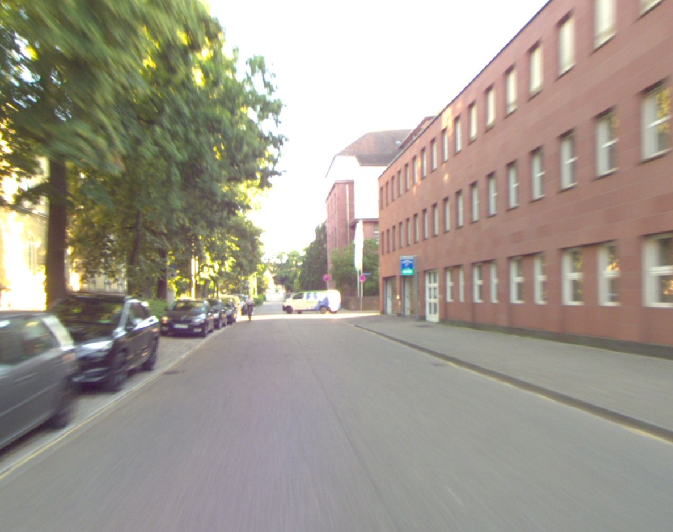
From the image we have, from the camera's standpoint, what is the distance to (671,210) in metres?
10.9

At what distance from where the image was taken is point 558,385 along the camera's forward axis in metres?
9.05

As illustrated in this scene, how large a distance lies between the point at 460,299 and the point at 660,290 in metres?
10.4

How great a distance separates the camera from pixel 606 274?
516 inches

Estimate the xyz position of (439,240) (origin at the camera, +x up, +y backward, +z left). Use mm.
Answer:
(1065, -24219, -4463)

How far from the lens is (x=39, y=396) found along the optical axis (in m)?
5.13

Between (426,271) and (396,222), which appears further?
(396,222)

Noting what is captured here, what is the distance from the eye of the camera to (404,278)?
31.0 m

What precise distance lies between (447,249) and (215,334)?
35.3 ft

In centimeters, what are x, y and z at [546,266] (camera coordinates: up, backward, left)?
(-8, -1530, -573)

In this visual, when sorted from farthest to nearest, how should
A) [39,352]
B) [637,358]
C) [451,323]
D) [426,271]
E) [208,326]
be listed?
[426,271] > [451,323] > [208,326] > [637,358] > [39,352]

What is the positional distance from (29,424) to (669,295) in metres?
12.2

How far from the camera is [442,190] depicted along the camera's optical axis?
23902 mm

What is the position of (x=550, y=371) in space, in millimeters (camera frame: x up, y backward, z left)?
(-2067, -10465, -4059)

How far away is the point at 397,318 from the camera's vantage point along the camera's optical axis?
30111mm

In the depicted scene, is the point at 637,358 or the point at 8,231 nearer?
the point at 637,358

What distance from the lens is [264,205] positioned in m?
39.6

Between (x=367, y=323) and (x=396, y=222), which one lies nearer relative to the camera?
(x=367, y=323)

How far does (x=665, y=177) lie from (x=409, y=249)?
1805cm

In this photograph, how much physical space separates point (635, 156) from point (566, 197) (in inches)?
103

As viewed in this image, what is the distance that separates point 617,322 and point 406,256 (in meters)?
17.3

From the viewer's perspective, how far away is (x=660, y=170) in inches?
440

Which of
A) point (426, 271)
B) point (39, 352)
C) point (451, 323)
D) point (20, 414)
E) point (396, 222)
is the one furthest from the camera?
point (396, 222)
